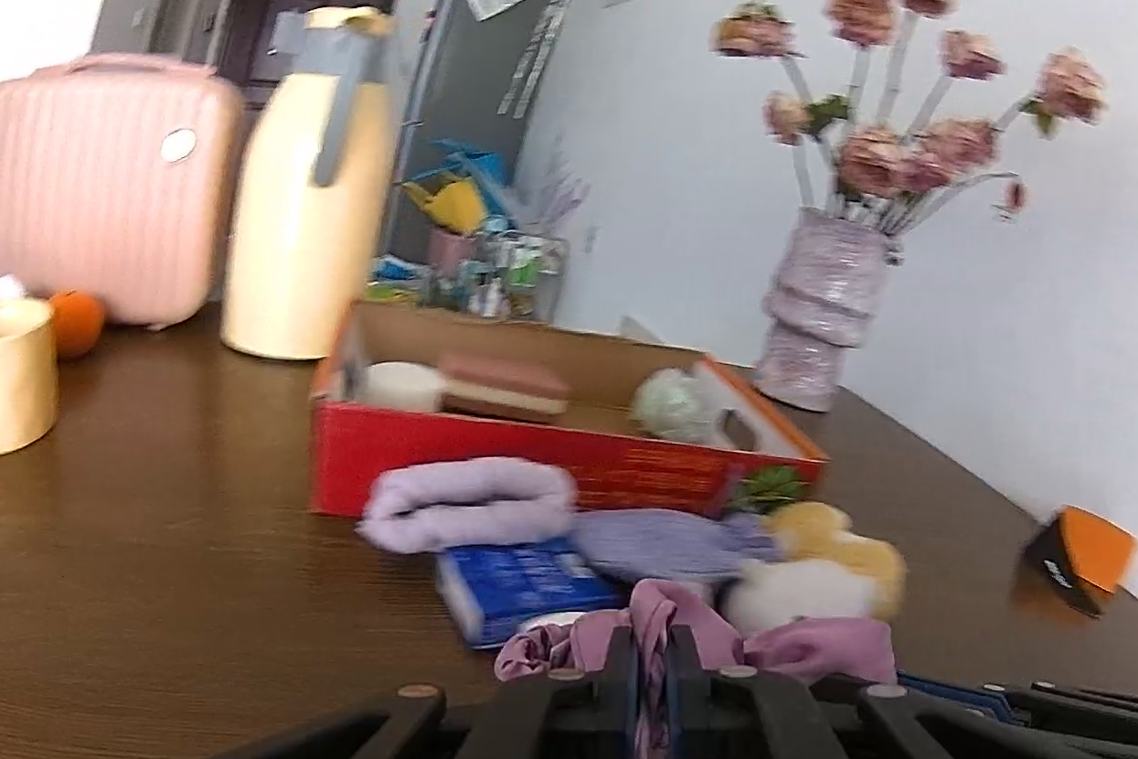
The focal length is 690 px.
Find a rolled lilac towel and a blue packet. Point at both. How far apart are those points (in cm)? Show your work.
Rolled lilac towel: pixel (471, 498), depth ≈ 33.3 cm
Blue packet: pixel (521, 590), depth ≈ 31.5 cm
Offset in the image plane ≈ 5.1 cm
Depth offset = 33.3 - 31.5 = 1.8 cm
Distance = sqrt(offset in the image plane^2 + depth offset^2) = sqrt(5.1^2 + 1.8^2) = 5.4 cm
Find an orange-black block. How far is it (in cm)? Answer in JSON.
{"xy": [1083, 562], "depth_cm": 59.1}
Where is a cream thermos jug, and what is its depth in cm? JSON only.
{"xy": [311, 201], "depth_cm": 47.8}
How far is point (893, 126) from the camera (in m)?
0.950
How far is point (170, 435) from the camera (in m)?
0.375
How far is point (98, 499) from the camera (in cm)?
29.3
